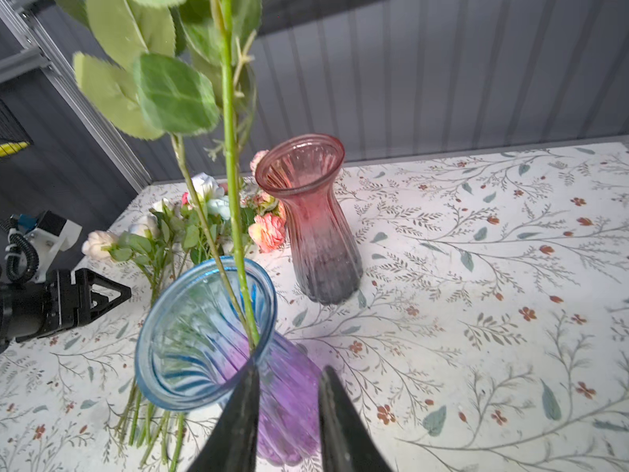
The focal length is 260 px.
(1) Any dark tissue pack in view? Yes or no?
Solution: No
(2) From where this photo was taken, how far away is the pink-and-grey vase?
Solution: 31.2 centimeters
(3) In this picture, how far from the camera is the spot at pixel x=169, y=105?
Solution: 12.1 centimeters
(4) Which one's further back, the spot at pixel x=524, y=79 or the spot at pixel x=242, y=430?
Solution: The spot at pixel x=524, y=79
